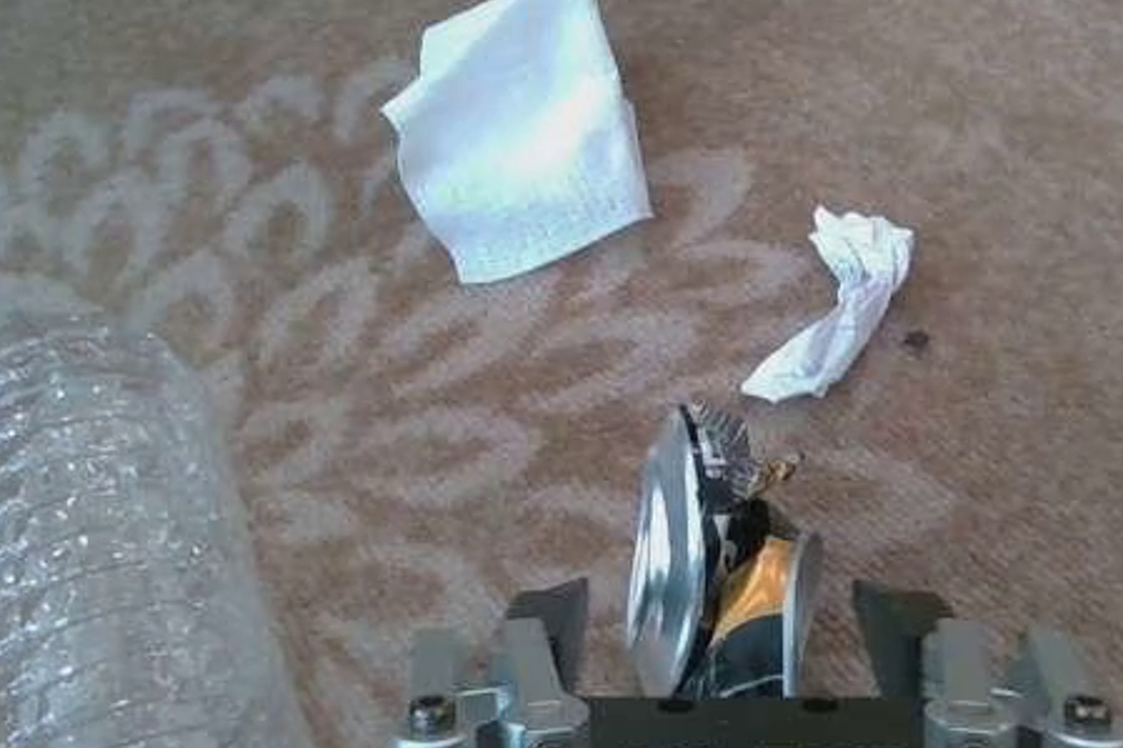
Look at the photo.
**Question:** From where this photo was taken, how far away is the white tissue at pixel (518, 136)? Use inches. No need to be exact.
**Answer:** Roughly 13 in.

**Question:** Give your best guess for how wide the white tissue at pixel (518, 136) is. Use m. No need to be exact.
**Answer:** Roughly 0.08 m.

